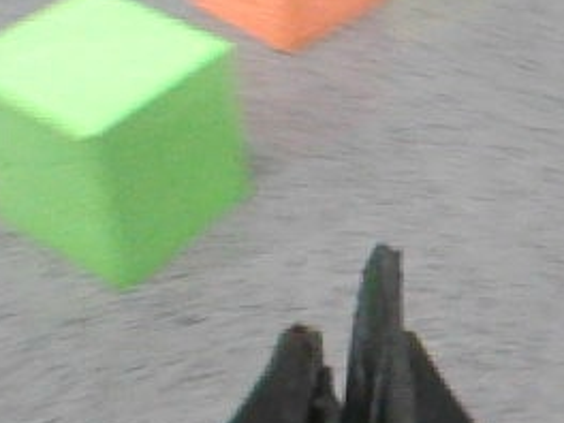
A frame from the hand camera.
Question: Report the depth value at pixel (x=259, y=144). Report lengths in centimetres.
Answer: Around 38.6 centimetres

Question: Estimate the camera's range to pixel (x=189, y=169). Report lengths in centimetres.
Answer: Around 33.2 centimetres

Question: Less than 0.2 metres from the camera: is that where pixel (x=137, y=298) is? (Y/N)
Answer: N

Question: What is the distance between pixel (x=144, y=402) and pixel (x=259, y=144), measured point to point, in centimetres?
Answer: Around 12.0 centimetres

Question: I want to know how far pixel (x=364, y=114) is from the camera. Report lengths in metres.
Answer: Around 0.397 metres

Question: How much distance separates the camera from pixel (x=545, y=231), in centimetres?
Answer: Around 34.4 centimetres

